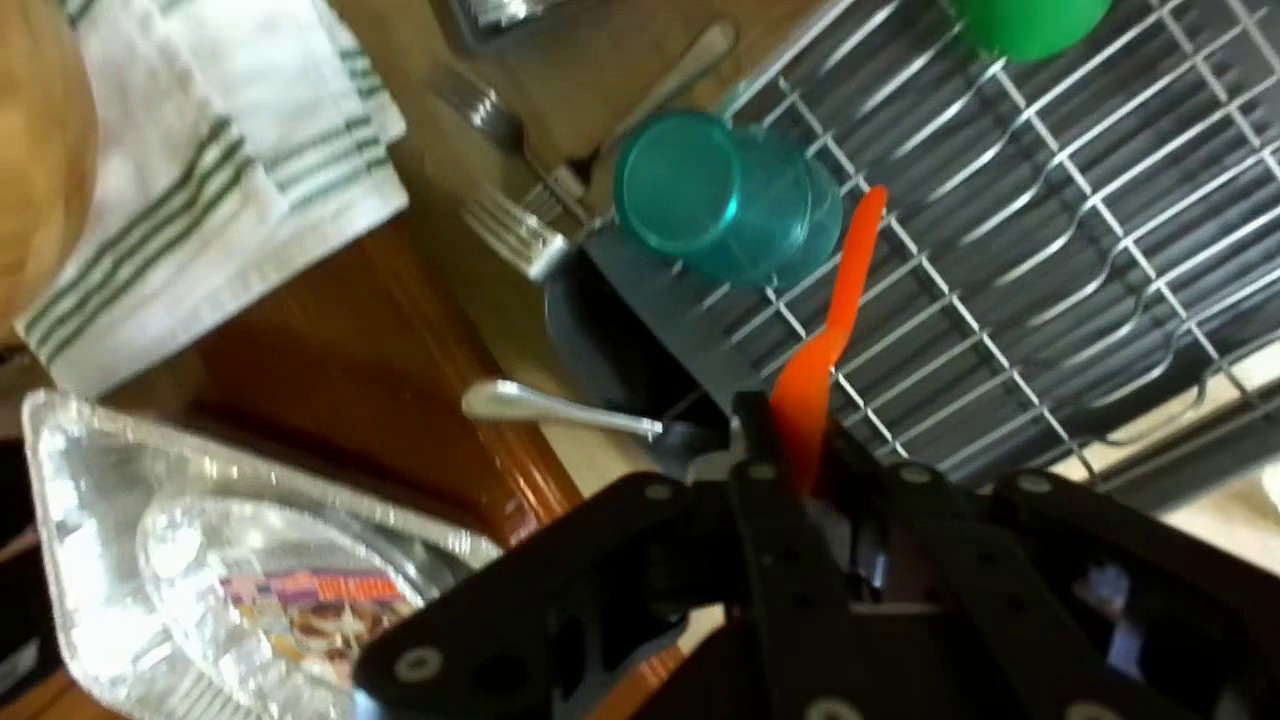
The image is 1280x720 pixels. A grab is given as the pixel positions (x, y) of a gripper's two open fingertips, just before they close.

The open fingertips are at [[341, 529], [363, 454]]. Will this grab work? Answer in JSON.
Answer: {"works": true}

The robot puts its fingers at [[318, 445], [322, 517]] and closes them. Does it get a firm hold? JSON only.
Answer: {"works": true}

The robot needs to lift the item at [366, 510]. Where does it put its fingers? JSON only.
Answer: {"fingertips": [[325, 506], [329, 459]]}

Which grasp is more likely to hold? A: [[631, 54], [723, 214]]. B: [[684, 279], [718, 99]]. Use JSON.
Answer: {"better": "B", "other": "finger_hits_object"}

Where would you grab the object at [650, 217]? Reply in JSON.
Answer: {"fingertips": [[654, 262], [773, 124]]}

